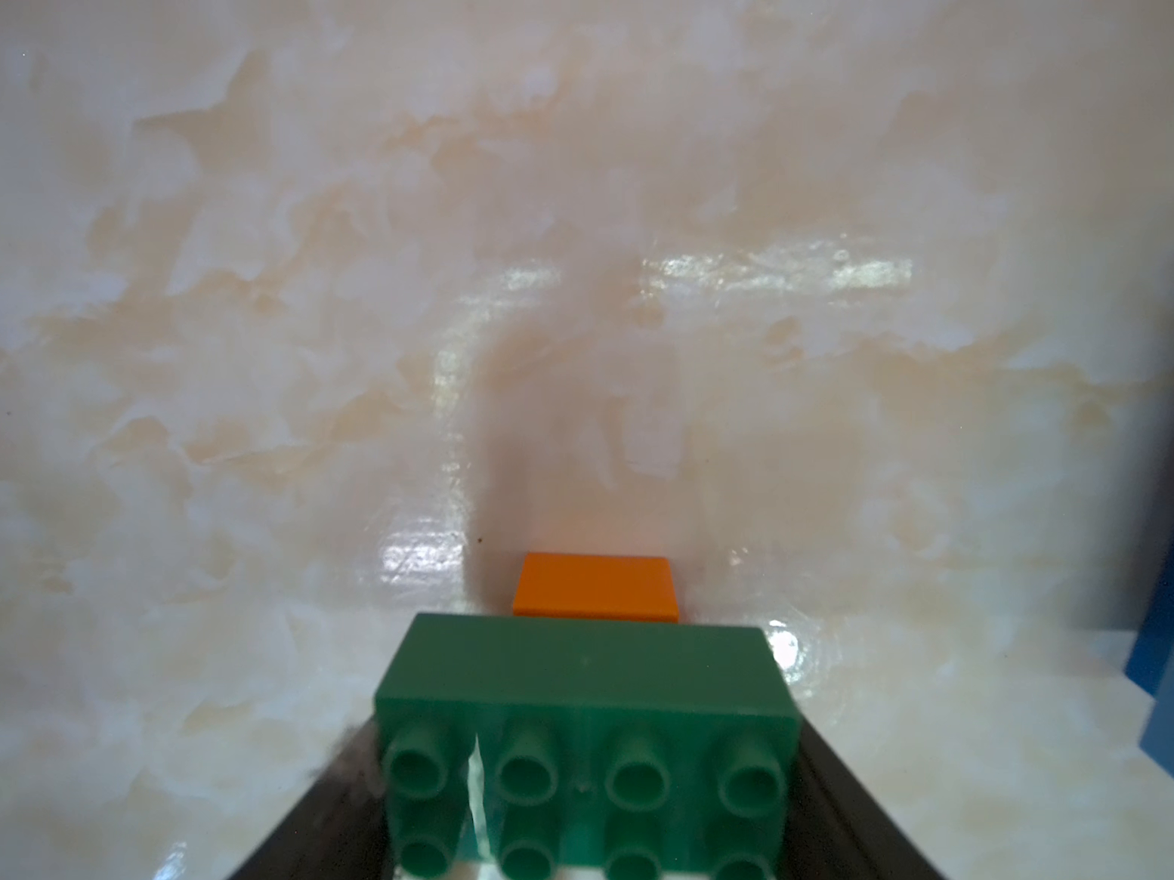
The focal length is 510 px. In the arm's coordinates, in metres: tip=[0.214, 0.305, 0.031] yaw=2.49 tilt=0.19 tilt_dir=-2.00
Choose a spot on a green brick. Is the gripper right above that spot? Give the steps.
Green brick: at (587, 706)
Where the gripper would land: (576, 731)
Error right in the image ≈ 0.003 m
Error up in the image ≈ 0.025 m
Image right, in the arm's axes = (cos(yaw), sin(yaw)) = (cos(2.49), sin(2.49)) = (-0.795, 0.606)
Image up, in the arm's axes = (-sin(yaw), cos(yaw)) = (-0.606, -0.795)
Move = error right × image right + error up × image up = 0.003 × (-0.795, 0.606) + 0.025 × (-0.606, -0.795) = (-0.018, -0.018) m
Goal = tip + move = (0.214, 0.305) + (-0.018, -0.018) = (0.196, 0.287) m
Length of the move = √((-0.018)² + (-0.018)²) = 0.025 m
Lined up (within 0.02 m)? 0.025 ≥ 0.02, so no
